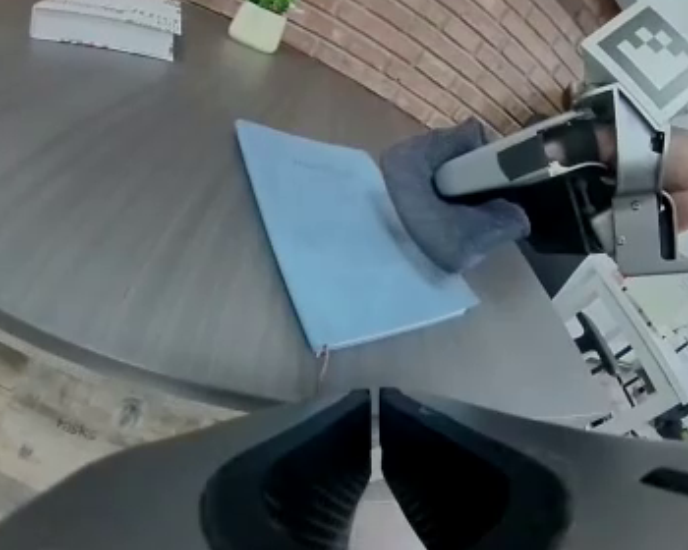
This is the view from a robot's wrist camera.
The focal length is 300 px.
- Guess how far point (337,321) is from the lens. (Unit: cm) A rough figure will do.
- ~16 centimetres.
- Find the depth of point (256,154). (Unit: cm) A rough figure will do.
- ~22 centimetres.
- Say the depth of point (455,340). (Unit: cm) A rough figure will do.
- ~20 centimetres.
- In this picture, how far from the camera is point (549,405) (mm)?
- ~207 millimetres.
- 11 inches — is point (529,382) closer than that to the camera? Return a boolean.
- True
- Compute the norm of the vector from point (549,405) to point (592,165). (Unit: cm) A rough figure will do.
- ~19 centimetres.
